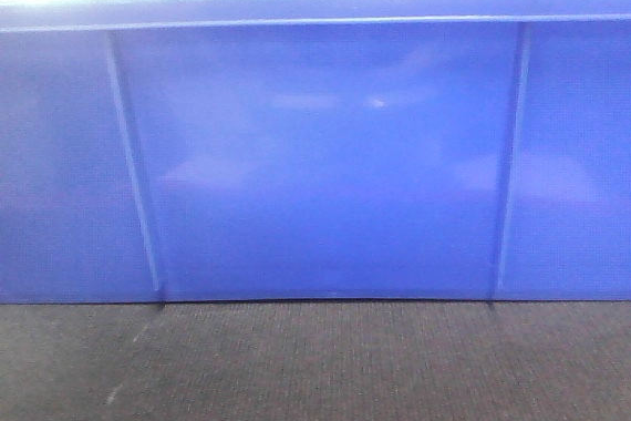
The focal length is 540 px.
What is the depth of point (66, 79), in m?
0.27
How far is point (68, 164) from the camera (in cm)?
29.1
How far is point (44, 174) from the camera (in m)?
0.29
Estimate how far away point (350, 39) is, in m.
0.26
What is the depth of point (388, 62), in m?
0.26
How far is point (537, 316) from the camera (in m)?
0.31
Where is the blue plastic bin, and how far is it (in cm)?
(438, 134), 27.4 cm
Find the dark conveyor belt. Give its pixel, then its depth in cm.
(519, 384), 25.7 cm
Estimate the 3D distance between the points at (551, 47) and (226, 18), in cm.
15.2
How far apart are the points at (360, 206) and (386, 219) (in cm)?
1.6
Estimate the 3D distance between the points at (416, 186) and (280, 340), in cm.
11.0
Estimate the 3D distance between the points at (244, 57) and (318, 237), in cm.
10.2
